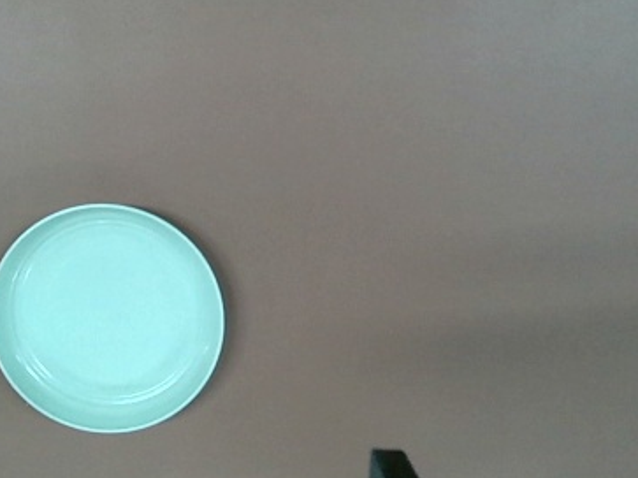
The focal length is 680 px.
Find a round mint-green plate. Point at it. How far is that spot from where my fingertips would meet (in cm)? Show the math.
Where the fingertips would meet: pixel (175, 464), depth ≈ 16.4 cm
Round mint-green plate: pixel (104, 297), depth ≈ 58.3 cm
Ahead = object depth - fingertip depth = 58.3 - 16.4 = 41.9 cm
Right of the fingertips ≈ -8.9 cm
Down from the fingertips ≈ 0.9 cm
Straight-line distance = √(ahead² + right² + down²) = √(41.9² + (-8.9)² + 0.9²) = 42.8 cm
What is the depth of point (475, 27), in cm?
54.0
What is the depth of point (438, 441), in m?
0.596
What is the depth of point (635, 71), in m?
0.541
